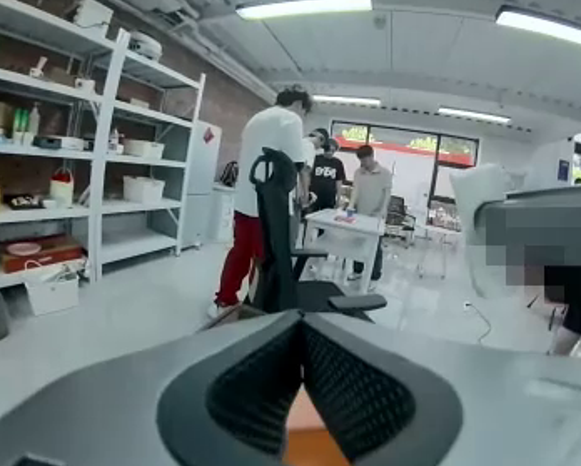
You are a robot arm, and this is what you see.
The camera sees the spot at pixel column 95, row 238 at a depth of 1.7m.
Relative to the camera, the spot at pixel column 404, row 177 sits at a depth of 4.9m.
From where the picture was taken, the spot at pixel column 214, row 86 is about 3.2m away.
